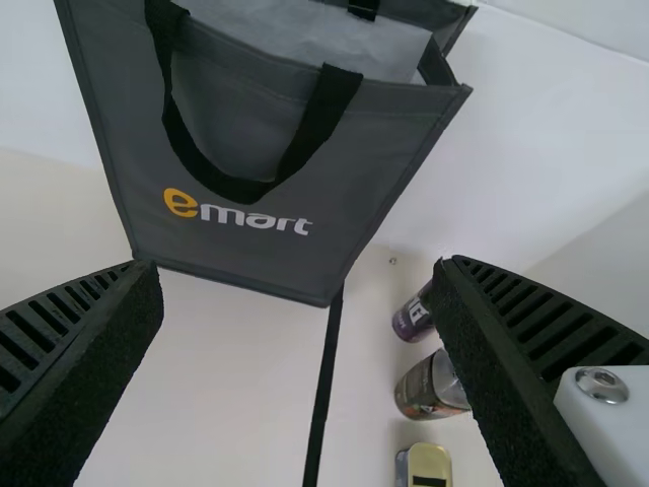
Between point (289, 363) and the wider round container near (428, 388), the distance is 19 cm.
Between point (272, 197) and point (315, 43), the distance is 15 cm.
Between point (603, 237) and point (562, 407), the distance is 59 cm.
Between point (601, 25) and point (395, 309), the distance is 43 cm.
